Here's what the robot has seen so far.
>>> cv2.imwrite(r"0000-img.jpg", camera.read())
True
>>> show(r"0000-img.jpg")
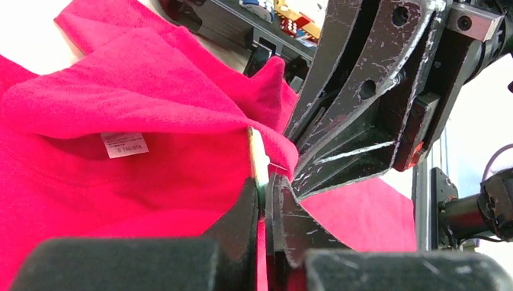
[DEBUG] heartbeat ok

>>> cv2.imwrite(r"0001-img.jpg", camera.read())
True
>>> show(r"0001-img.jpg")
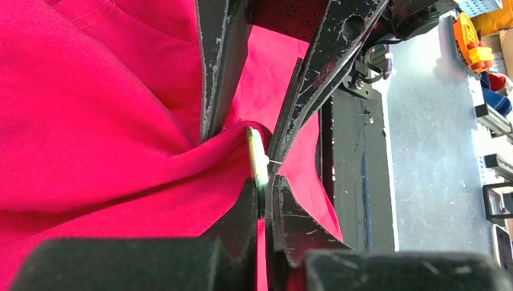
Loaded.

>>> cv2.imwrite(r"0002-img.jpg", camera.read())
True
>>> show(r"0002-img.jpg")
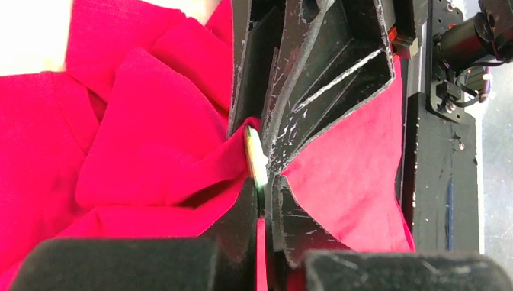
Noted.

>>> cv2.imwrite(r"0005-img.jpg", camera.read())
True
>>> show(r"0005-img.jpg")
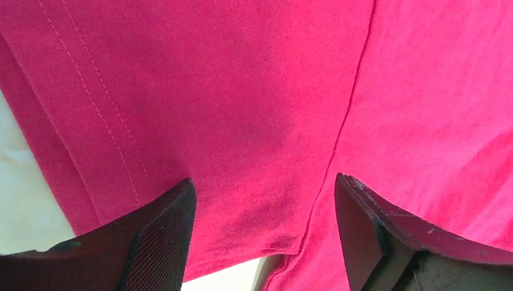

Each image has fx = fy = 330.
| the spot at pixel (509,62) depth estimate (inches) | 9.2 |
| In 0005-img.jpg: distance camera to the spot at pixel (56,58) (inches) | 4.6 |
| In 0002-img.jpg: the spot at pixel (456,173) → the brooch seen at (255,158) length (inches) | 14.7 |
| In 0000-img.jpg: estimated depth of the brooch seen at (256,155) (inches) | 5.4 |
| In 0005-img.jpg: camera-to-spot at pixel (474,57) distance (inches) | 8.4 |
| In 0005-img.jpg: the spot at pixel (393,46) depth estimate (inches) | 7.1 |
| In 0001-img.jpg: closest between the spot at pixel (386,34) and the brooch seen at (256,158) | brooch seen at (256,158) |
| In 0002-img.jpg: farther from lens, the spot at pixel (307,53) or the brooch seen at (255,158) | brooch seen at (255,158) |
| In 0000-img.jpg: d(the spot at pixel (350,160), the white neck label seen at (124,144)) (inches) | 5.7 |
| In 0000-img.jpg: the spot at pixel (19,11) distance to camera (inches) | 9.2 |
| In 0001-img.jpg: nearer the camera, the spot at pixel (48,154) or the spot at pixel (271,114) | spot at pixel (48,154) |
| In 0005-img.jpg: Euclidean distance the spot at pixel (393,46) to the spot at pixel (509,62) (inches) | 4.8 |
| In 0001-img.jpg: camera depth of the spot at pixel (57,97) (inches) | 7.7 |
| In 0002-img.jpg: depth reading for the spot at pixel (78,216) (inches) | 9.0 |
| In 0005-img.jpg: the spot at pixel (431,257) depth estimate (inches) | 2.5 |
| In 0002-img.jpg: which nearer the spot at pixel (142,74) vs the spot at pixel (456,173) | spot at pixel (142,74) |
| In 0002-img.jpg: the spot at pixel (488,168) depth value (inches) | 17.6 |
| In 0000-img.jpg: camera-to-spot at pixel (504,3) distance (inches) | 6.9 |
